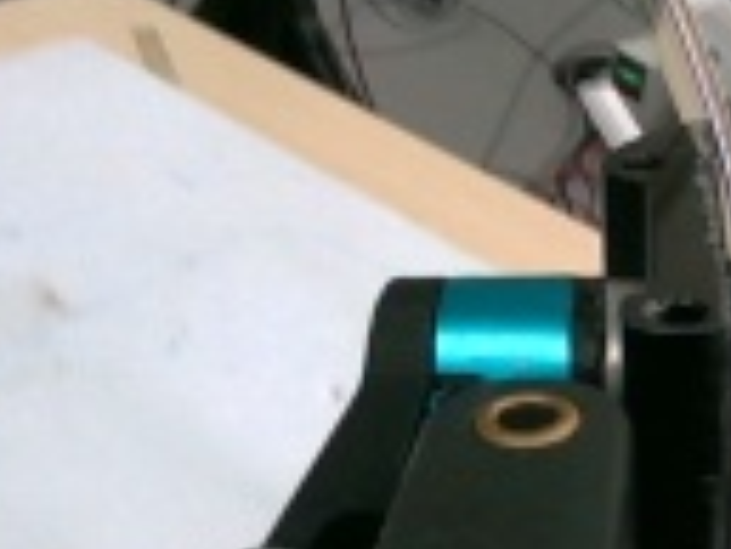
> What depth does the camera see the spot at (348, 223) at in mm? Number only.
507
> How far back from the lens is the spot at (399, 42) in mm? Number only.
2076
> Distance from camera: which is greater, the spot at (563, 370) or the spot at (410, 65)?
spot at (410, 65)
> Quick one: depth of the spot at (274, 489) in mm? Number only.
386
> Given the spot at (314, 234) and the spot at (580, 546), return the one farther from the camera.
spot at (314, 234)
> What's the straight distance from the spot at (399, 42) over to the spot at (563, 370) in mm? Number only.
2022
